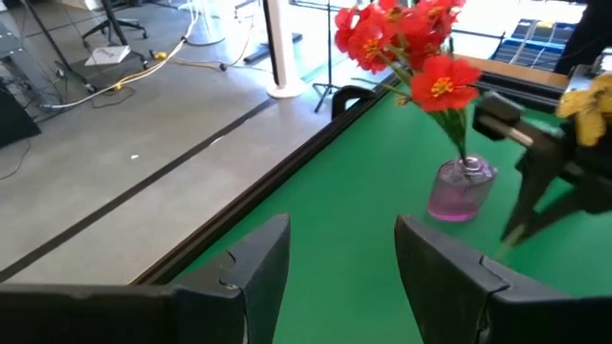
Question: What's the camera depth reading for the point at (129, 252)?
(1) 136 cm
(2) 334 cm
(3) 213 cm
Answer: 1

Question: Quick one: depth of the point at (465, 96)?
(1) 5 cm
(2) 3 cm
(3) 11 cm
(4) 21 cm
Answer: 4

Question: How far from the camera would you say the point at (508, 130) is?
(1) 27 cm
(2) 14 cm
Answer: 1

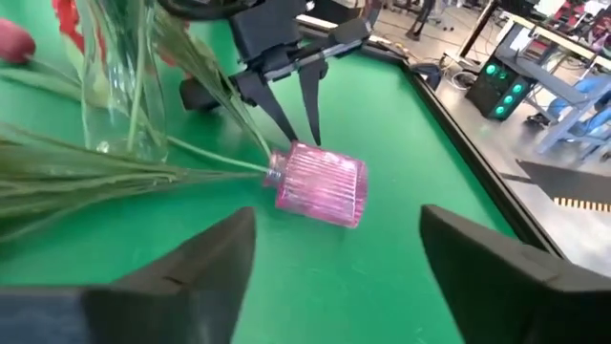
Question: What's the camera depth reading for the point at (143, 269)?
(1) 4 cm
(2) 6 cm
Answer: 2

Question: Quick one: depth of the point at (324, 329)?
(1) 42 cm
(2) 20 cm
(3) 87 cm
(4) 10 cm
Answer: 2

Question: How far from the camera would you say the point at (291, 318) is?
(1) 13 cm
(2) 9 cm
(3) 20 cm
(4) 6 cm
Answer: 3

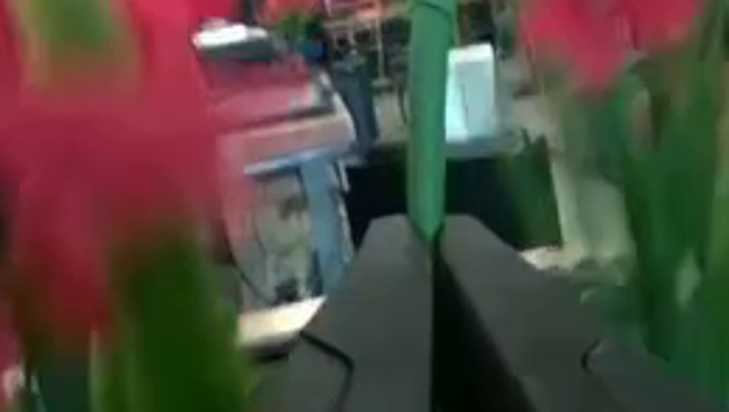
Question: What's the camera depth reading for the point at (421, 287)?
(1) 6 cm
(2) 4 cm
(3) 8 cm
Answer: 3

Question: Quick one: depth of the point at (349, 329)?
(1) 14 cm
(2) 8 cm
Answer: 2

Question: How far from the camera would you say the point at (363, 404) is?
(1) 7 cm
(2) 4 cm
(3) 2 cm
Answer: 1

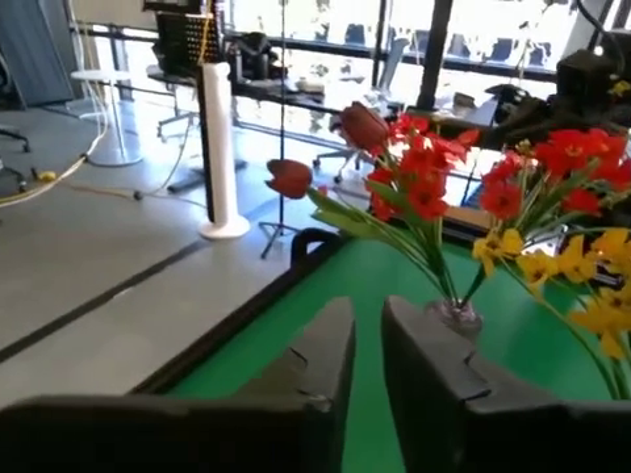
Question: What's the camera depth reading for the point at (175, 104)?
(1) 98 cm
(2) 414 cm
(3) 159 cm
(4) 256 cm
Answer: 2

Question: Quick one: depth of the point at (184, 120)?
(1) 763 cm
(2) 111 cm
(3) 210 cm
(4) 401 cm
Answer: 4

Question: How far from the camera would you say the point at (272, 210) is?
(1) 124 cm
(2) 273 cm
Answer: 2

